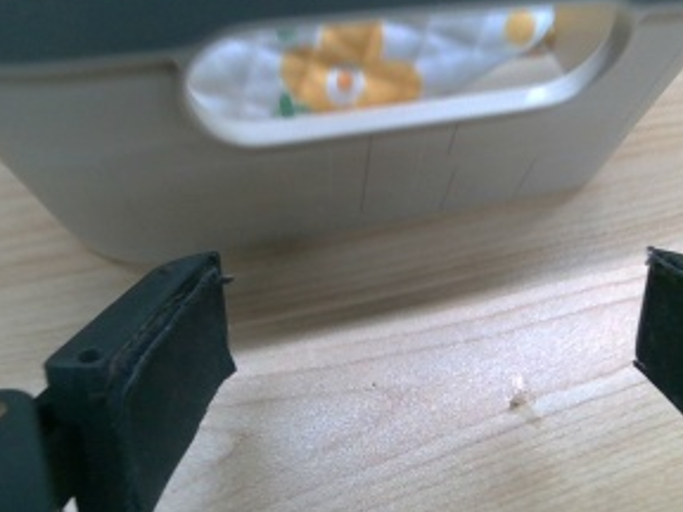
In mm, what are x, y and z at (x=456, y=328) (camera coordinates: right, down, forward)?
(31, 20, 138)

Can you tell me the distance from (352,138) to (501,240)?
69 millimetres

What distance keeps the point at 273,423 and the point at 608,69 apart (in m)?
0.110

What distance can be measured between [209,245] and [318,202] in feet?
0.109

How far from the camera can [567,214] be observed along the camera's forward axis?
15.9 centimetres

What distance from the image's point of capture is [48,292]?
14.0cm

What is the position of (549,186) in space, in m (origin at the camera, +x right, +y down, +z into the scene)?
(0.064, -0.021, 0.153)

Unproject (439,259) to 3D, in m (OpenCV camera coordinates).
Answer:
(0.029, 0.001, 0.149)

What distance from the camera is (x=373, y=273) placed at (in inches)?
5.73

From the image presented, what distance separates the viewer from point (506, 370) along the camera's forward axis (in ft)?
0.433

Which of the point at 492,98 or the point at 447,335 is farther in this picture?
the point at 447,335

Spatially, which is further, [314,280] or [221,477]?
[314,280]

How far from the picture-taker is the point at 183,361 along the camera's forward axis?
0.264 ft

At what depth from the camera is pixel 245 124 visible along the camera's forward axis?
10.1cm

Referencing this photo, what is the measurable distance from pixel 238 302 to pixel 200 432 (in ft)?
0.112

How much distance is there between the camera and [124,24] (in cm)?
7.3

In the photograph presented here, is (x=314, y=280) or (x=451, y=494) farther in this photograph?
(x=314, y=280)

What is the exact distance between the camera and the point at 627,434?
12.4 cm

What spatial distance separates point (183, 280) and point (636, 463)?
4.47 inches

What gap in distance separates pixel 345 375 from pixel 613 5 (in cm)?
9.9

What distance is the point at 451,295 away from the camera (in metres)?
0.143
